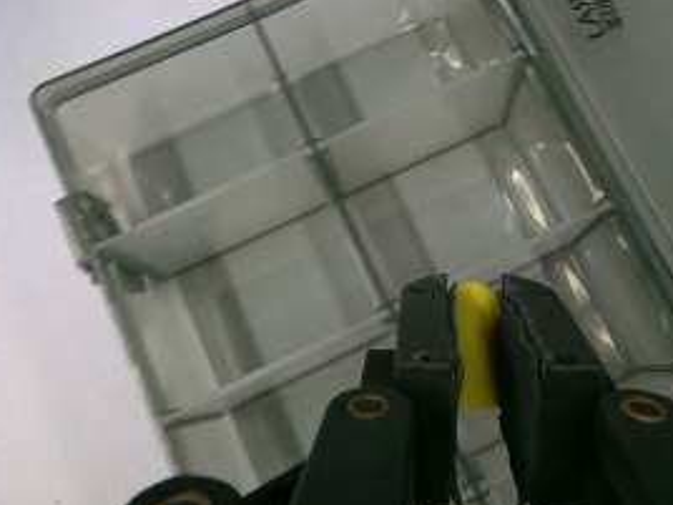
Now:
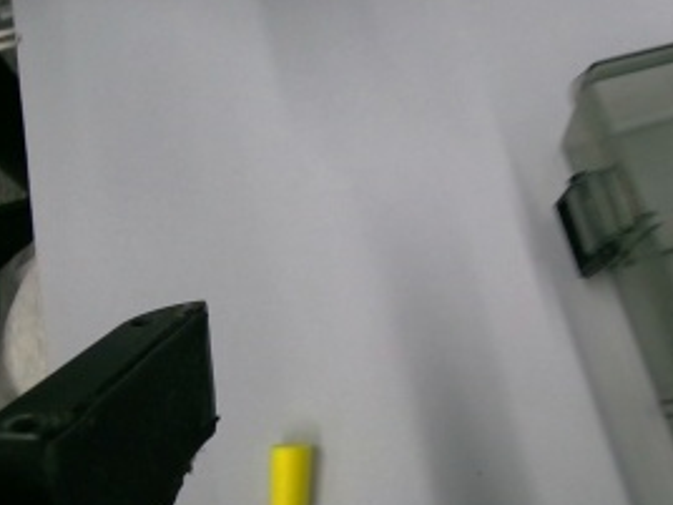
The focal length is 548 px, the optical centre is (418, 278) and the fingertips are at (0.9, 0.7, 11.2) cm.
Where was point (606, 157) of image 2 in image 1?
[69, 184]
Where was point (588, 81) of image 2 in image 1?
[46, 108]
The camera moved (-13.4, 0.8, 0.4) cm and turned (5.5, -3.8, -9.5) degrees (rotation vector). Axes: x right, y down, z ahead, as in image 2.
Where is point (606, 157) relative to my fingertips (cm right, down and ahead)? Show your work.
In image 1: (69, 184)
Lens distortion: small
Corrected for the turn = (69, 184) rotated by (-5.5, 3.8, 9.5) degrees = (138, 190)
Parallax in x = 138 - 606 = -468 px
Pixels from centre = 138 - 418 = -280 px
Depth = (focal length · move right - pixels from centre · move ahead) / parallax = (548 · (-13.4) - (-280) · 0.4) / (-468) = (-7343.2 - (-112)) / (-468) = -7231.2 / (-468) = 15.5 cm
Right of the camera = (x - centre x) · depth / focal length = (606 - 418) · 15.5 / 548 = 5.3 cm
Down from the camera = (y - centre y) · depth / focal length = (157 - 278) · 15.5 / 548 = -3.4 cm
Offset = (right, down, depth) - fingertips = (5.3, -3.4, 15.5) - (0.9, 0.7, 11.2) = (4.4, -4.1, 4.3) cm
Between the fingers? no
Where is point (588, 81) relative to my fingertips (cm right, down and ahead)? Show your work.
In image 1: (46, 108)
Lens distortion: small
Corrected for the turn = (46, 108) rotated by (-5.5, 3.8, 9.5) degrees = (133, 118)
Parallax in x = 133 - 588 = -455 px
Pixels from centre = 133 - 418 = -285 px
Depth = (focal length · move right - pixels from centre · move ahead) / parallax = (548 · (-13.4) - (-285) · 0.4) / (-455) = (-7343.2 - (-114)) / (-455) = -7229.2 / (-455) = 15.9 cm
Right of the camera = (x - centre x) · depth / focal length = (588 - 418) · 15.9 / 548 = 4.9 cm
Down from the camera = (y - centre y) · depth / focal length = (81 - 278) · 15.9 / 548 = -5.7 cm
Offset = (right, down, depth) - fingertips = (4.9, -5.7, 15.9) - (0.9, 0.7, 11.2) = (4.0, -6.4, 4.7) cm
Between the fingers? no
